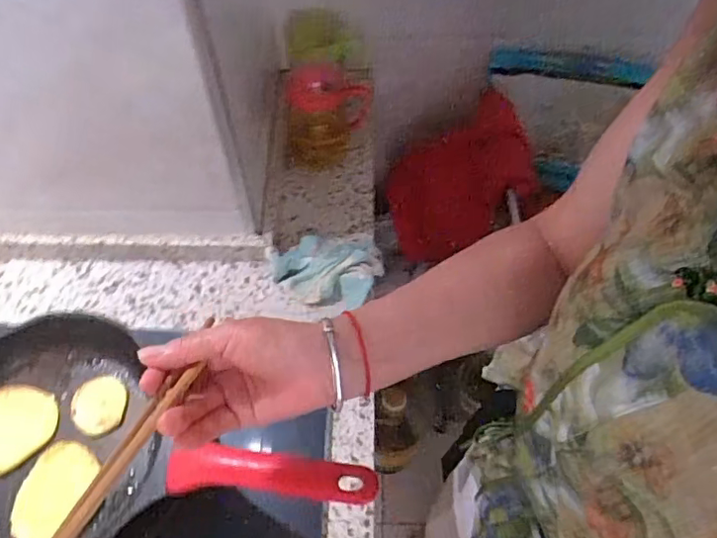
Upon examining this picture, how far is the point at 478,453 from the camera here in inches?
21.43

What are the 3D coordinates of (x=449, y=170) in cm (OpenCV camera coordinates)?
(15.4, -16.8, 96.4)

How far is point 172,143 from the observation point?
0.59 meters

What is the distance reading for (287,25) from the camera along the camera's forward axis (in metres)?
0.74

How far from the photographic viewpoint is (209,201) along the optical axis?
666 millimetres

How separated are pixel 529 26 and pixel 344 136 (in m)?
0.32

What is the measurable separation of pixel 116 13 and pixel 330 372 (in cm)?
34.8

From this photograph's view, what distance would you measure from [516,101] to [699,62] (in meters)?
0.67

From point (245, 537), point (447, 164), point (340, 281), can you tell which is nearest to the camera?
point (245, 537)

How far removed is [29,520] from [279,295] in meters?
0.36

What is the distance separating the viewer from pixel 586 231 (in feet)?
1.28

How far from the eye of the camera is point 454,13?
810 millimetres

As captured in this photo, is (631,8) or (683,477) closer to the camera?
(683,477)

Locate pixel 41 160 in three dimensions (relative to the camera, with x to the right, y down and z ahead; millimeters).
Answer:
(-359, -122, 610)

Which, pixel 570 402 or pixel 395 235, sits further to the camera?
pixel 395 235

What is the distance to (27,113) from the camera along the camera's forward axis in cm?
55.0

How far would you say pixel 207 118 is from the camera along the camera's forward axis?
0.57 meters

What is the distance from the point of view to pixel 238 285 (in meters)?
0.73

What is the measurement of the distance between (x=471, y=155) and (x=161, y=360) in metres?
0.70

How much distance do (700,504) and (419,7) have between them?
0.70m

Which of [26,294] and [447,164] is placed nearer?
[26,294]

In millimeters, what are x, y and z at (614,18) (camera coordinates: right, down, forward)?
(375, -368, 841)

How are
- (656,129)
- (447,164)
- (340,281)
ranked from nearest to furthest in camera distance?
(656,129)
(340,281)
(447,164)
